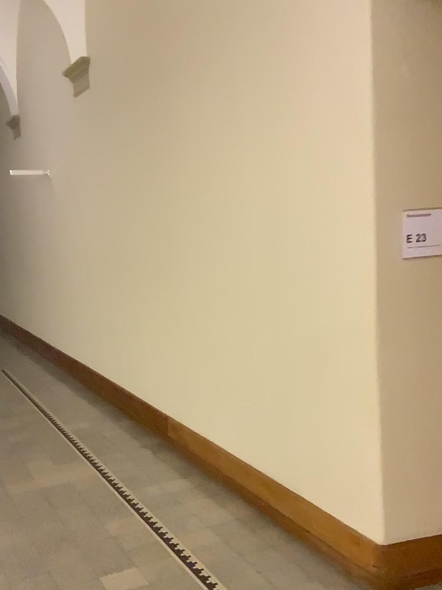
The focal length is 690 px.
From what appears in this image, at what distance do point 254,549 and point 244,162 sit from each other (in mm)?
2125

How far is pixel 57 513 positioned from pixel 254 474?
1.22m

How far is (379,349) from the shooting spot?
3.07 metres

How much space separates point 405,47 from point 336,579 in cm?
244

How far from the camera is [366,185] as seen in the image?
3046mm

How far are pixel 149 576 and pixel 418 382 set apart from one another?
163cm

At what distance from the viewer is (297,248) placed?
3.57 meters

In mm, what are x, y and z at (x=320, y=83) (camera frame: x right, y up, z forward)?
(459, 974, 3231)

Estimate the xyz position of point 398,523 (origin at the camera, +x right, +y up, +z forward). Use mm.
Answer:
(821, -1054, 3165)

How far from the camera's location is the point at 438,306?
10.4 ft

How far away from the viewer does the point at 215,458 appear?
183 inches

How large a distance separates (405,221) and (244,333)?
142cm

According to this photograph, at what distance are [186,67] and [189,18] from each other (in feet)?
0.97

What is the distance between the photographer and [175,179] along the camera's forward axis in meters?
4.84

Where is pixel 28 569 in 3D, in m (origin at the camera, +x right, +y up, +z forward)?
(-0.99, -1.41, 3.54)

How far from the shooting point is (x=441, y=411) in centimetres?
322

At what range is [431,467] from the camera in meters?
3.23

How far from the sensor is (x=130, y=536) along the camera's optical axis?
12.6 ft
